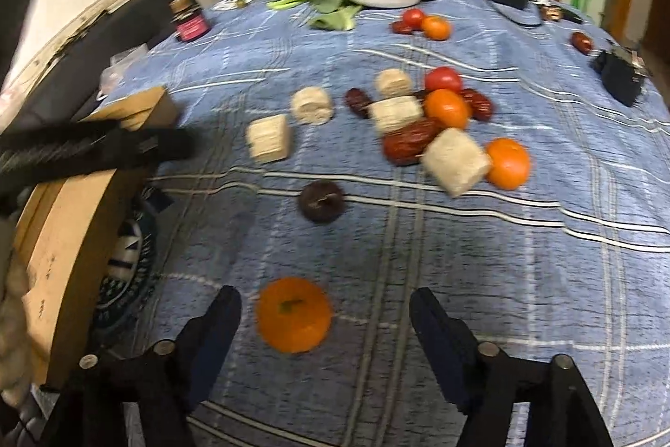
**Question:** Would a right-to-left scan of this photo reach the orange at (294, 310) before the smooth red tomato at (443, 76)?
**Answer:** no

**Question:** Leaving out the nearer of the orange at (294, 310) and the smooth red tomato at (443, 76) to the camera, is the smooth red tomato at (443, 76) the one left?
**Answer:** yes

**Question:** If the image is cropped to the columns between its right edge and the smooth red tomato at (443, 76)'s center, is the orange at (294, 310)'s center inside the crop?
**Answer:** no

